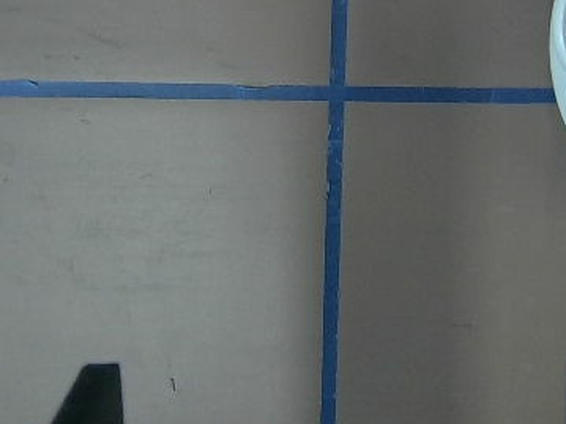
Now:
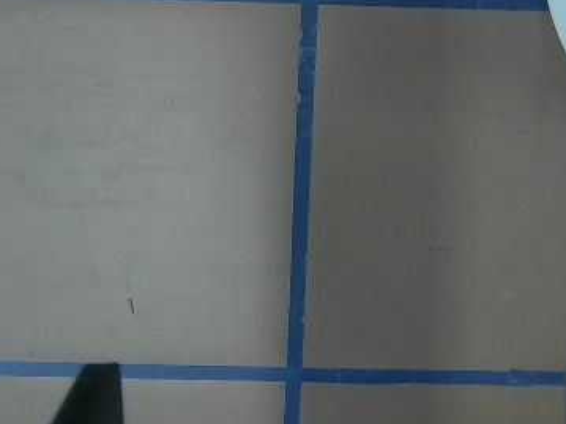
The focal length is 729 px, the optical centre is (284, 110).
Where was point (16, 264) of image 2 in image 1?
[65, 345]
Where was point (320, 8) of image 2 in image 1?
[347, 105]
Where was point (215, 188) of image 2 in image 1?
[250, 272]
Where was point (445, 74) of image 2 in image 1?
[463, 163]
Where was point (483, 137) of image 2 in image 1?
[500, 221]
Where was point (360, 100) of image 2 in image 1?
[384, 188]
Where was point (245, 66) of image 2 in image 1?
[277, 159]
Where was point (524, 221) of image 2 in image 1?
[541, 298]
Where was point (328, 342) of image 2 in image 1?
[359, 417]
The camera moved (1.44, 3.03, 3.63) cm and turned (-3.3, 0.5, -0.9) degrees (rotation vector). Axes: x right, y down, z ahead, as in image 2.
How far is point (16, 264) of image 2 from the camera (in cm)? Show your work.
Same point in image 1: (65, 345)
Lens distortion: small
With the camera's turn undone = (65, 345) rotated by (3.3, -0.5, 0.9) degrees = (58, 297)
Disparity in x = 58 - 16 = 42 px
Pixels from centre = 58 - 284 = -226 px
Depth = (focal length * move right - pixels from centre * move ahead) / disparity = (729 * 1.44 - (-226) * 3.63) / 42 = (1049.76 - (-820.38)) / 42 = 1870.14 / 42 = 44.5 cm
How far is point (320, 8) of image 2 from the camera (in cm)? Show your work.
Same point in image 1: (347, 105)
Lens distortion: small
With the camera's turn undone = (347, 105) rotated by (3.3, -0.5, 0.9) degrees = (341, 64)
Disparity in y = 64 - 8 = 56 px
Pixels from centre = 64 - 110 = -46 px
Depth = (focal length * move down - pixels from centre * move ahead) / disparity = (729 * 3.03 - (-46) * 3.63) / 56 = (2208.87 - (-166.98)) / 56 = 2375.85 / 56 = 42.4 cm
